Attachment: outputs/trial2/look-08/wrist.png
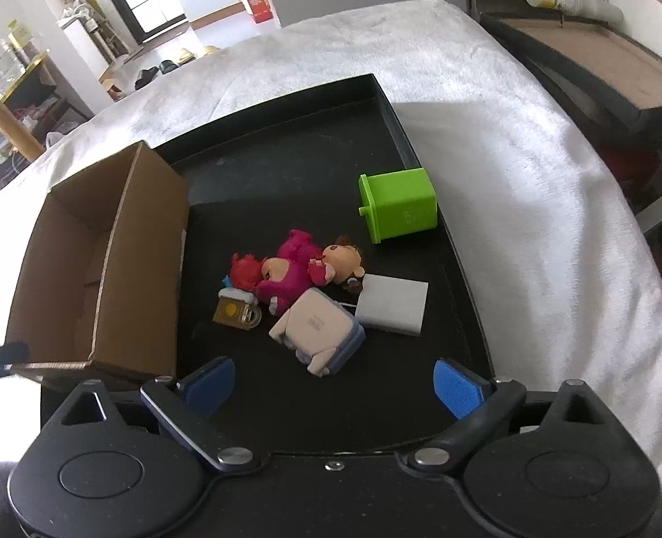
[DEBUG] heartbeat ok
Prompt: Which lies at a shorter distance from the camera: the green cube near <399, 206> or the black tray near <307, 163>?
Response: the green cube

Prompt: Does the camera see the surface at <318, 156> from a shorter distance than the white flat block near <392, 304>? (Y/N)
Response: N

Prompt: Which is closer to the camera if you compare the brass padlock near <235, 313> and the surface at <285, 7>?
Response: the brass padlock near <235, 313>

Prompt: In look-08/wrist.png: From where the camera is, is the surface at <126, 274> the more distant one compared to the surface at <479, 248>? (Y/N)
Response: N

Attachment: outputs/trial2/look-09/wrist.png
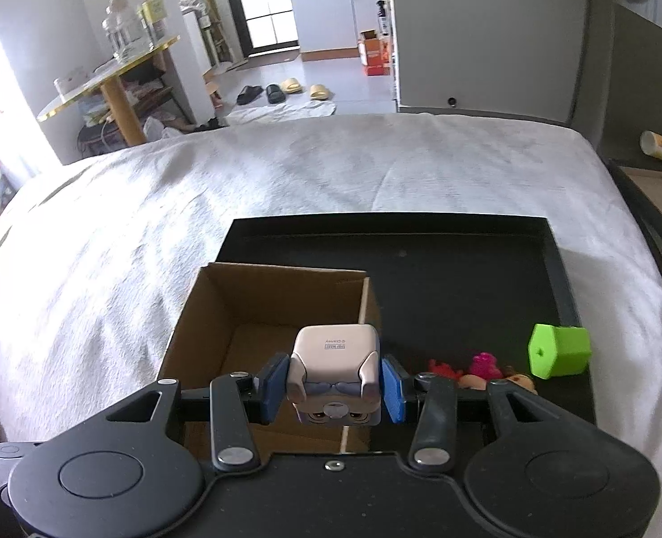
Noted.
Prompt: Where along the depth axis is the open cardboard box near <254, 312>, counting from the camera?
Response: 336 mm

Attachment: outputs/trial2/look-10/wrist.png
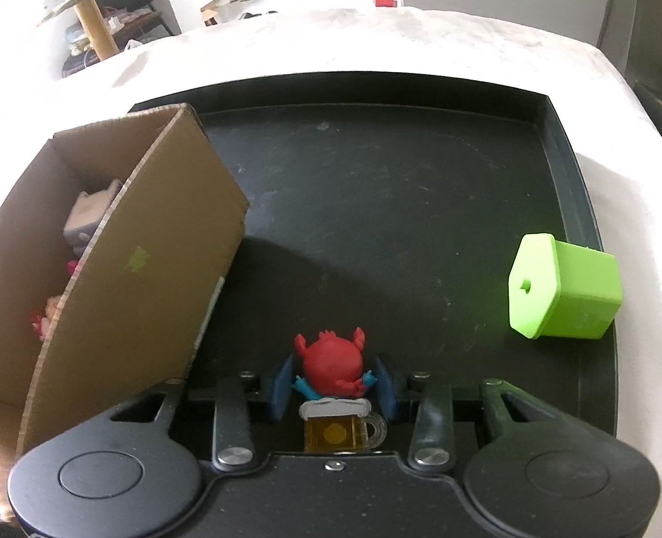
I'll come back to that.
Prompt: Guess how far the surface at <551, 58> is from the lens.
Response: 321 mm

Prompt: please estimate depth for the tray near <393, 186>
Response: 222 mm

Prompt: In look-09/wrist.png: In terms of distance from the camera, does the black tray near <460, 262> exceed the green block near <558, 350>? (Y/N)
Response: Y

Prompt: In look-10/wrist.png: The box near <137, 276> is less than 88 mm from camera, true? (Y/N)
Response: N

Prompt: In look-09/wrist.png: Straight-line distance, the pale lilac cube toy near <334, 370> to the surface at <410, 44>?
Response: 1600 mm

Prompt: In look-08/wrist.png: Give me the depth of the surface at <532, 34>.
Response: 395 mm

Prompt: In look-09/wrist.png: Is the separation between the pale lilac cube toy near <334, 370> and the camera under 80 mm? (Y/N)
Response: N

